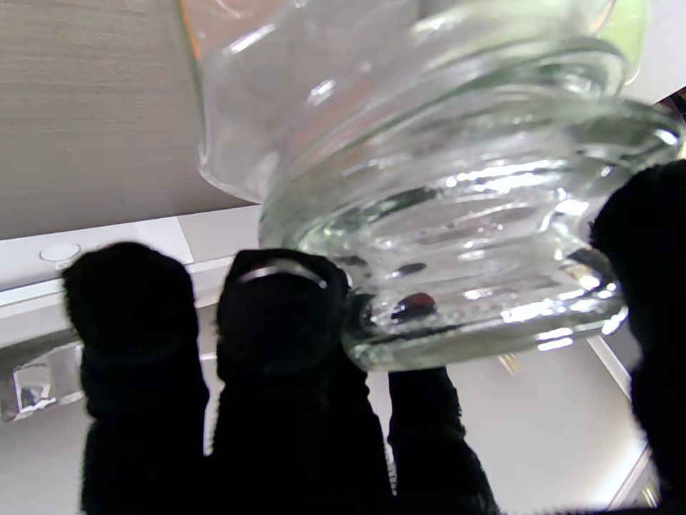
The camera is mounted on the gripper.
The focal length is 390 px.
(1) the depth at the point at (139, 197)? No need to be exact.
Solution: From the look of it, the point at (139, 197) is 34 cm from the camera.
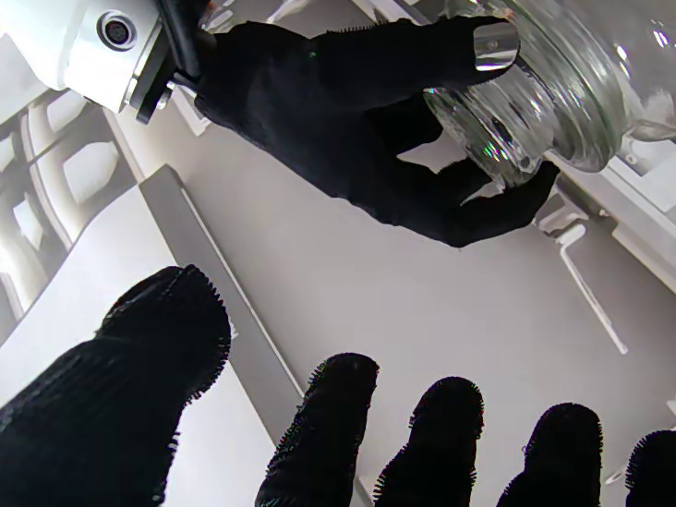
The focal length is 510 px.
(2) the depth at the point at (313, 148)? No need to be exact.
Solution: From the look of it, the point at (313, 148) is 22 cm from the camera.
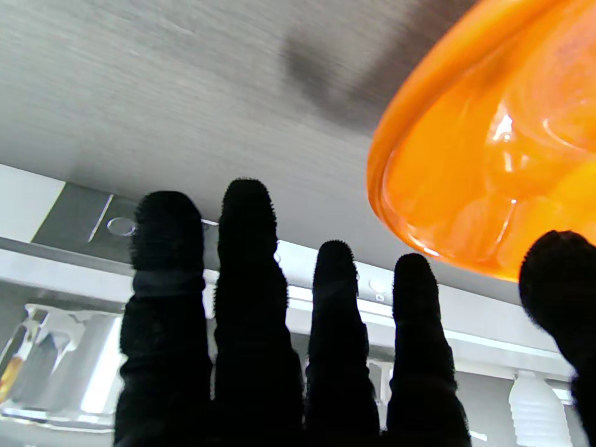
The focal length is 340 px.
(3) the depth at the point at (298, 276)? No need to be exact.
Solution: From the look of it, the point at (298, 276) is 38 cm from the camera.
